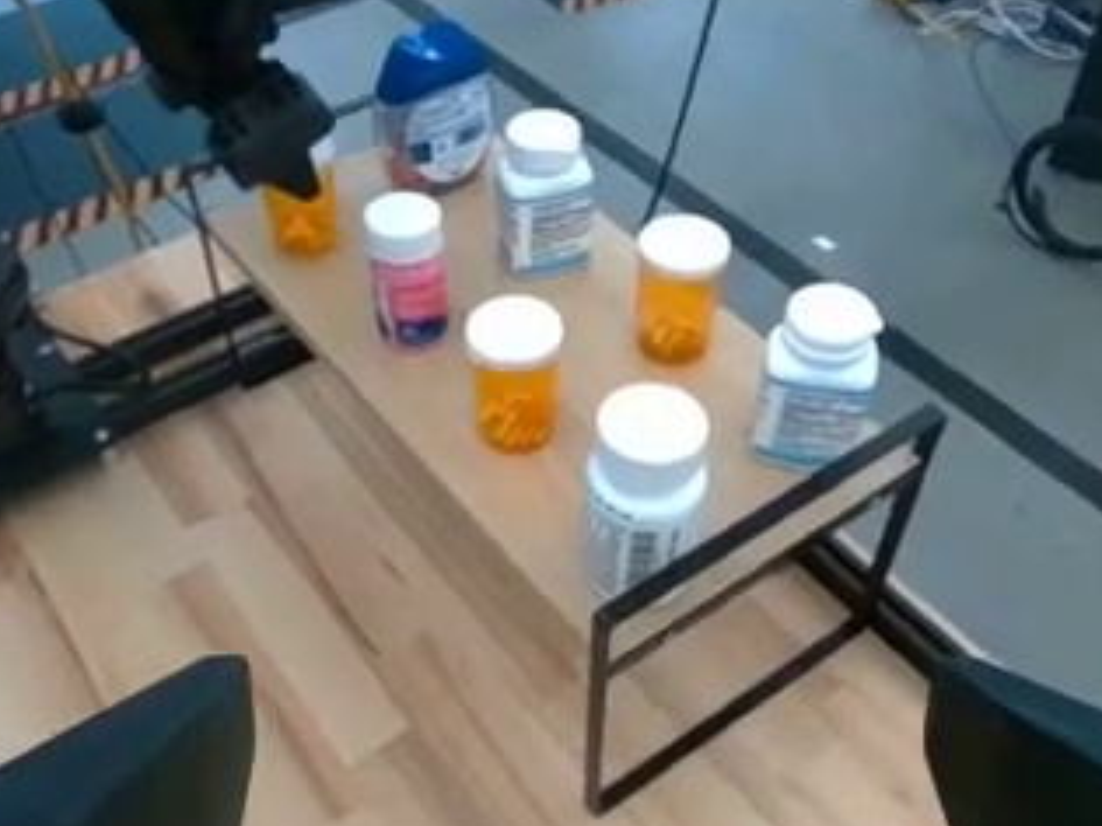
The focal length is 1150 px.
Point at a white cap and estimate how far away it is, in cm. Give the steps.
Pixel: (516, 327)
Endpoints: (467, 332), (561, 332)
Size in pixels = 561 - 467 = 94 px
True size: about 4.3 cm
Distance = focal length * true size / size in pixels = 1150 * 4.3 / 94 = 52.6 cm
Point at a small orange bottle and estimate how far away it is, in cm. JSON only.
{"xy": [299, 236], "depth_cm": 67.2}
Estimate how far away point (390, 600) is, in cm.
69.3
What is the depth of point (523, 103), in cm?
261.4
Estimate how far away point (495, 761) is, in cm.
62.1
